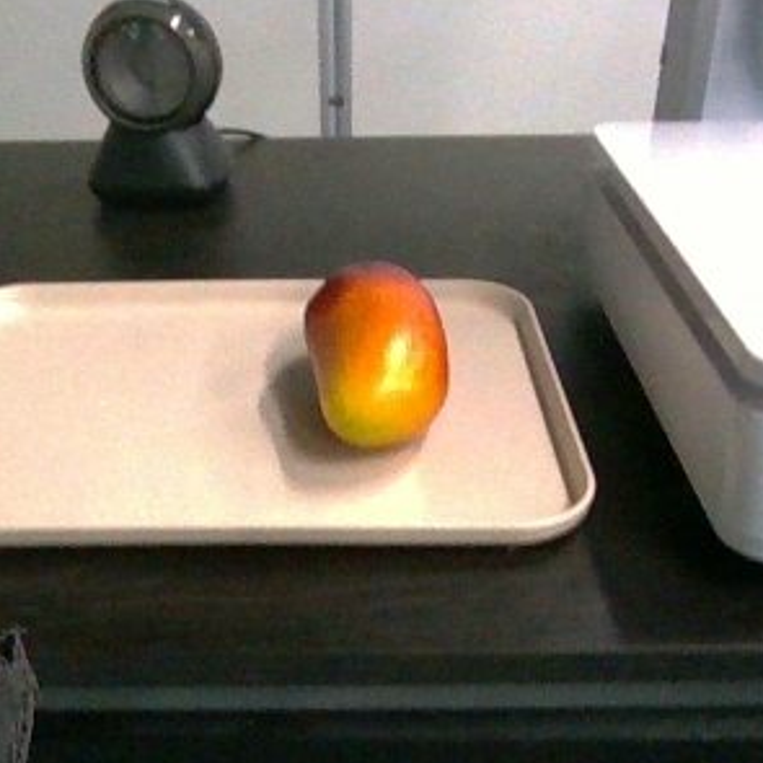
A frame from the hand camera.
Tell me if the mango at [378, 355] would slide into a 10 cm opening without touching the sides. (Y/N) Y
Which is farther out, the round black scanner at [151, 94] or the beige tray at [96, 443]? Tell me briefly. The round black scanner, it's more distant.
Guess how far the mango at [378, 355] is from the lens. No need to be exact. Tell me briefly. It's about 42 cm away.
